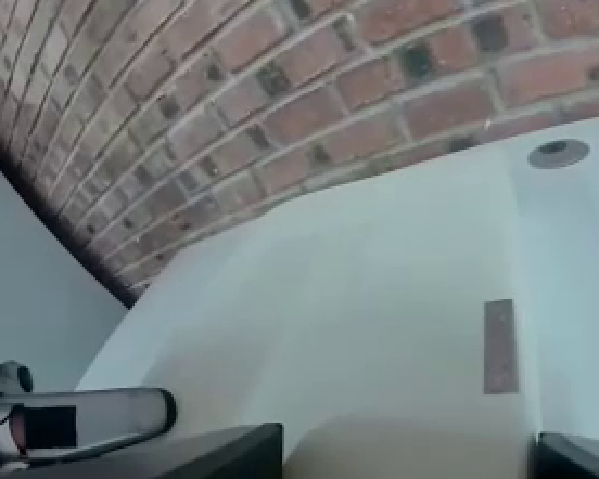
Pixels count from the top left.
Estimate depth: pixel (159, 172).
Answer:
63.1 cm
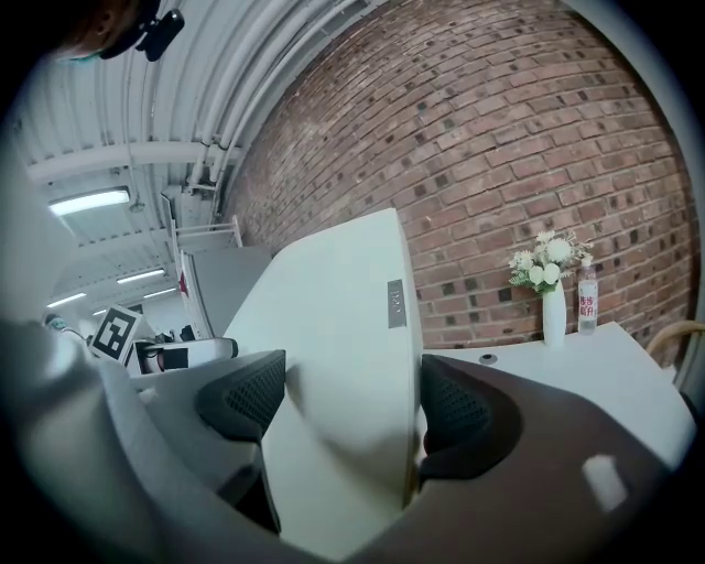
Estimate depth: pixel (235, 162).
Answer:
143.2 cm
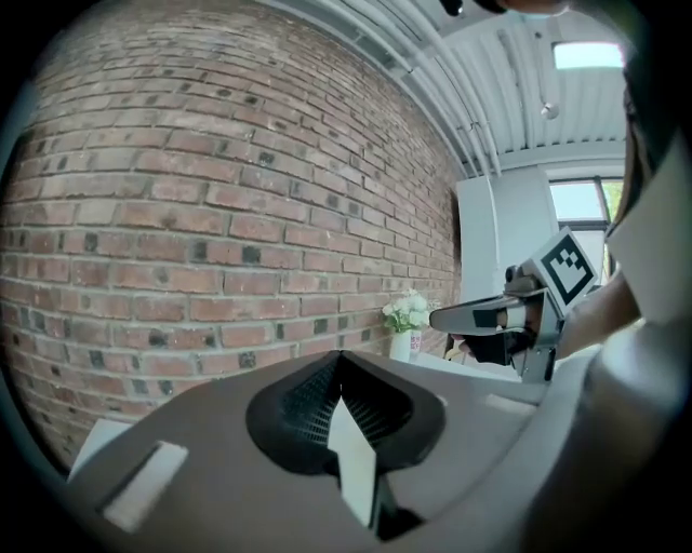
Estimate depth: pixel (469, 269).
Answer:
103.5 cm
